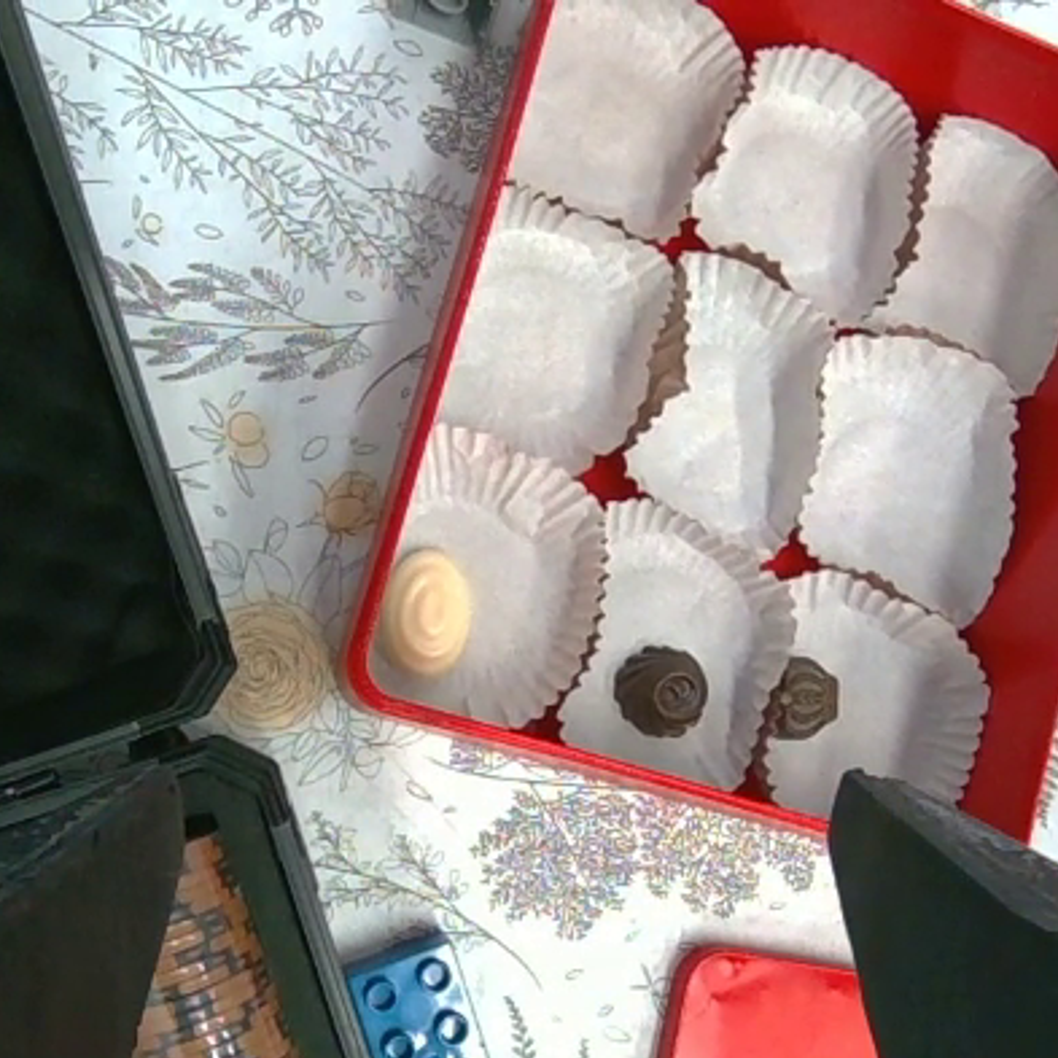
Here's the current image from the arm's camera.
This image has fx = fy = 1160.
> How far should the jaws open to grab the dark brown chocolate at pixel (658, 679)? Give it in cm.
approx. 2.8cm
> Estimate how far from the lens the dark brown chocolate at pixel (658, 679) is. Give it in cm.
approx. 35.3cm
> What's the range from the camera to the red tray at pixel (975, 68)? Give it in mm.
approx. 368mm
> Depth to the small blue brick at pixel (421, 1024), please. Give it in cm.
approx. 33.2cm
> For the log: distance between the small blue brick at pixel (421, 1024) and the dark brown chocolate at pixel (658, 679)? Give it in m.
approx. 0.123m
